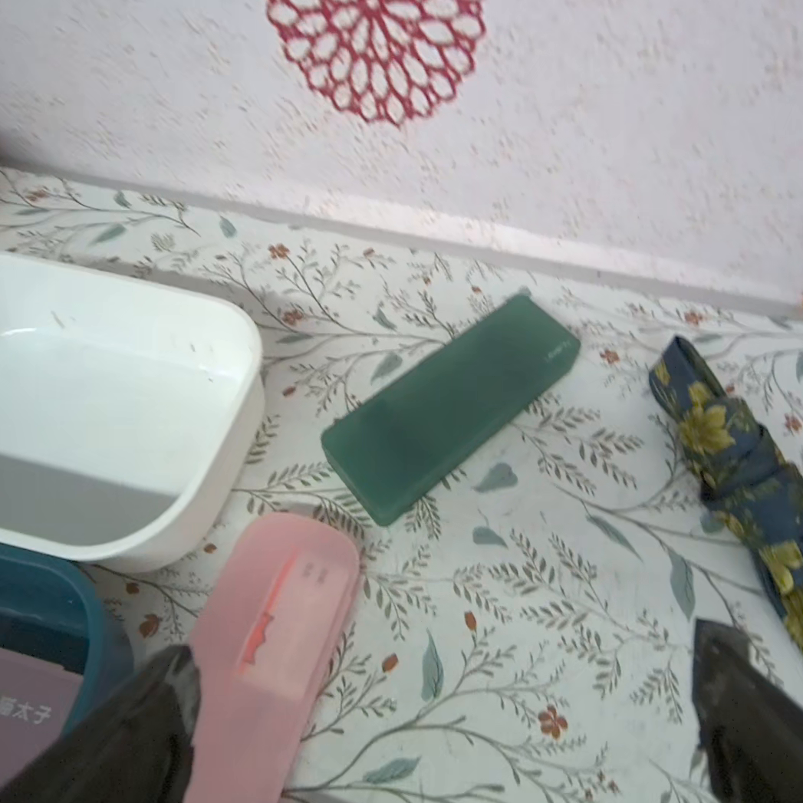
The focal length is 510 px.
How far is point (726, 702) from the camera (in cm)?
8.5
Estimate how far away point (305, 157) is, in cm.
48.6
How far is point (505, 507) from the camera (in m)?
0.345
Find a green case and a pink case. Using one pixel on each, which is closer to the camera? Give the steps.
Green case: pixel (393, 446), depth ≈ 34.2 cm
Pink case: pixel (271, 622), depth ≈ 28.3 cm
Compare the depths: 28.3 < 34.2
Closer: pink case
